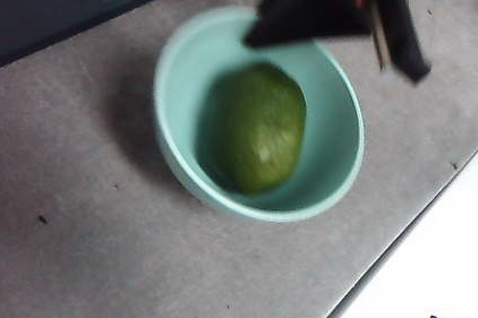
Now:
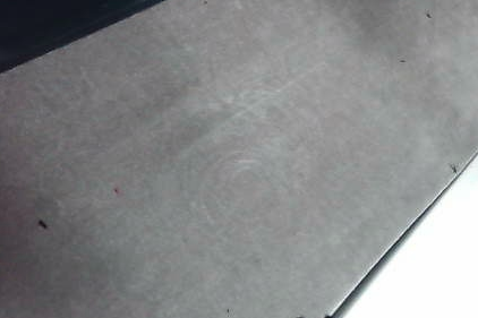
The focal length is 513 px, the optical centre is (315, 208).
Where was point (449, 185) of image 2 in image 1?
[449, 182]
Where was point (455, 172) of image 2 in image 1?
[456, 169]
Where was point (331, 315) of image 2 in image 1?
[330, 312]
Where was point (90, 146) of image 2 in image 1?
[90, 141]
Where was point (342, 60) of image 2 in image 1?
[343, 56]
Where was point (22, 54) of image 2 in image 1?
[21, 49]
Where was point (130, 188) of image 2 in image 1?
[131, 183]
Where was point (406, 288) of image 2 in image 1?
[406, 285]
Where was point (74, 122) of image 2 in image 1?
[74, 117]
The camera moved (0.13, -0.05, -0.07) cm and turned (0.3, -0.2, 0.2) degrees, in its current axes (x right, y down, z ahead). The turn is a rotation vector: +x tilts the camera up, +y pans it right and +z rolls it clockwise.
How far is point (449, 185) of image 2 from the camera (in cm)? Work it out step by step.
In image 1: (449, 182)
Lens distortion: small
With the camera's turn undone = (449, 182) rotated by (-0.3, 0.2, -0.2) degrees = (451, 184)
Disparity in x = 451 - 449 = 2 px, too small to triangulate
Depth ≈ 44.1 cm
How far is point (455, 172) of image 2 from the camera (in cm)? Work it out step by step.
In image 1: (456, 169)
Lens distortion: small
With the camera's turn undone = (456, 169) rotated by (-0.3, 0.2, -0.2) degrees = (458, 171)
Disparity in x = 458 - 455 = 3 px, too small to triangulate
Depth ≈ 44.9 cm
